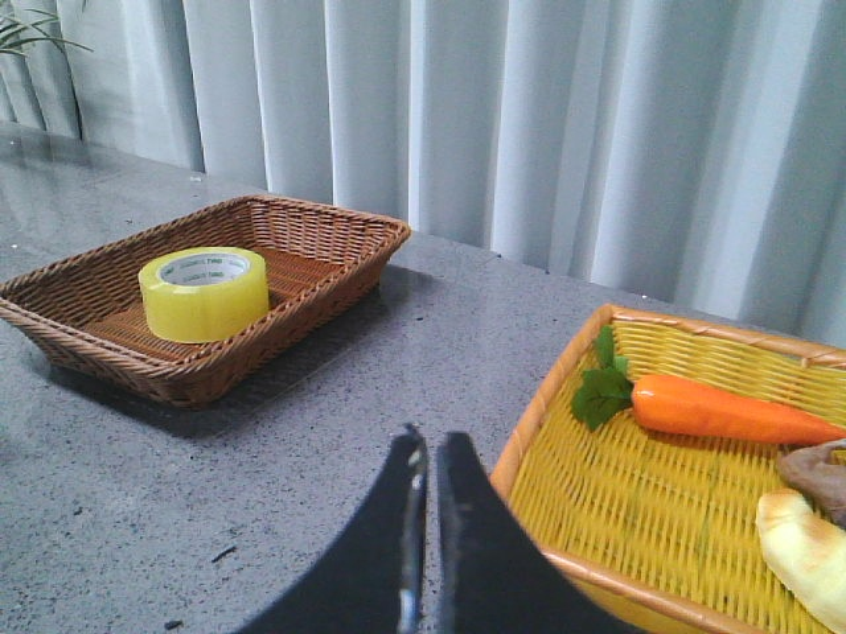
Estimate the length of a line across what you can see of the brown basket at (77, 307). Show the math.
Physical size ≈ 34.2 cm
Opposite edges: (52, 362), (408, 231)
Size in the image = √((408 − 52)² + (362 − 231)²) = 379 px
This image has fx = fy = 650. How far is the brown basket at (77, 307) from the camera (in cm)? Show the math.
Distance = focal length × physical size ÷ size in the image = 650 × 34.2 ÷ 379 = 58.7 cm
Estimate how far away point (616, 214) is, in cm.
70.3
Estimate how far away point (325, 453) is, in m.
0.46
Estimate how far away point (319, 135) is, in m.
0.95
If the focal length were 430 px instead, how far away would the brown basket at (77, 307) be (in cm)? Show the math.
Distance = focal length × physical size ÷ size in the image = 430 × 34.2 ÷ 379 = 38.8 cm
